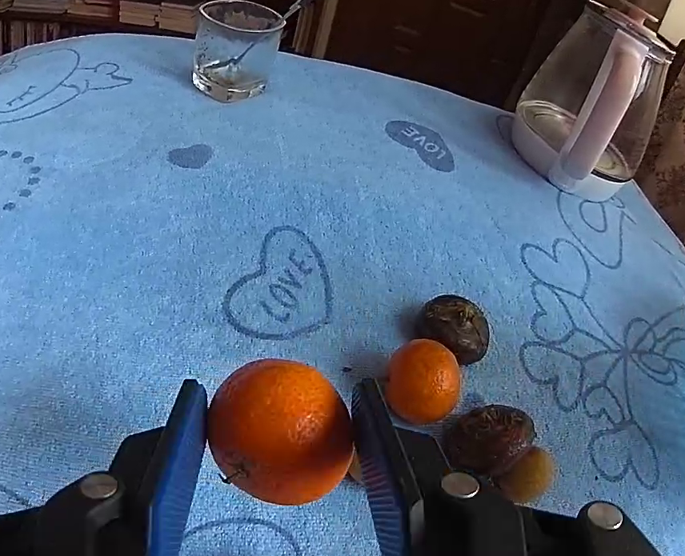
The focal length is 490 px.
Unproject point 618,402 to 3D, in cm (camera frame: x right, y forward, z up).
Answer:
(18.3, 27.9, -8.1)

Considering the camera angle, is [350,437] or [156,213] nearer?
[350,437]

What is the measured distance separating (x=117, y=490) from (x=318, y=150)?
0.333m

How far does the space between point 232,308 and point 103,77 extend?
0.906ft

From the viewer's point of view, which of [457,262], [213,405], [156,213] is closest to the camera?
[213,405]

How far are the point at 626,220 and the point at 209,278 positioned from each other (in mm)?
445

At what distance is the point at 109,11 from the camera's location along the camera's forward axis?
162.8cm

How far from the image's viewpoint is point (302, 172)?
0.347 m

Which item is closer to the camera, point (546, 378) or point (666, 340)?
point (546, 378)

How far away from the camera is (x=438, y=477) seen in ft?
0.270

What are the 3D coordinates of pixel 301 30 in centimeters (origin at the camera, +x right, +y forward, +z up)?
(-13.9, 173.6, 96.0)

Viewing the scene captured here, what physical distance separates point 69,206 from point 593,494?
0.340 m

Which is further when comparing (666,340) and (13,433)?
(666,340)

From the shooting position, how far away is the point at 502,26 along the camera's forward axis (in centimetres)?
179.0

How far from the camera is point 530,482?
0.204 m

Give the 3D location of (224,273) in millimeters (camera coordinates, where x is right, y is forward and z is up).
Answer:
(-63, 260, 3)

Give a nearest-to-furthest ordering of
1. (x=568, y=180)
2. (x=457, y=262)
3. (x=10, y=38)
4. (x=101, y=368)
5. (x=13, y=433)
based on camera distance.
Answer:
(x=13, y=433) → (x=101, y=368) → (x=457, y=262) → (x=568, y=180) → (x=10, y=38)

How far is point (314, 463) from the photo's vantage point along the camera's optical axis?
0.108 meters

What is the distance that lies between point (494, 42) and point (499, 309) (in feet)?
6.267

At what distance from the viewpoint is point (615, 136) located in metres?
0.433

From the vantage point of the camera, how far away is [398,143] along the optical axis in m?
0.424

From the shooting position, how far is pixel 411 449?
0.297 ft
